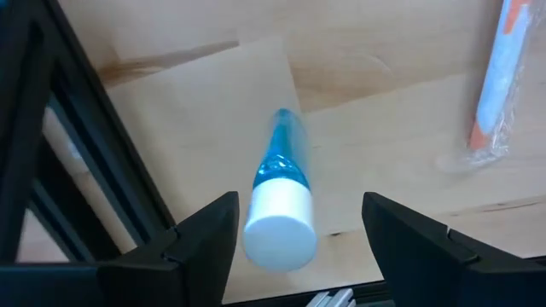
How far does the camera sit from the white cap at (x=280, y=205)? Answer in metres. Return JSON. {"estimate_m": 0.084}
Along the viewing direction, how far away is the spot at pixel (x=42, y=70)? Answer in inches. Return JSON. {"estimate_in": 4.7}
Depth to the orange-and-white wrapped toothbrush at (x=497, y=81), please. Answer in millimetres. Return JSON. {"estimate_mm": 136}
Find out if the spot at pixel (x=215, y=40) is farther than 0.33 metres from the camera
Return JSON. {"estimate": false}
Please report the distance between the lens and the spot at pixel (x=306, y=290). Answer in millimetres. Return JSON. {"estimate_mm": 216}
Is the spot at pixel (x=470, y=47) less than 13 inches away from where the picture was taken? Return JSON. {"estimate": true}
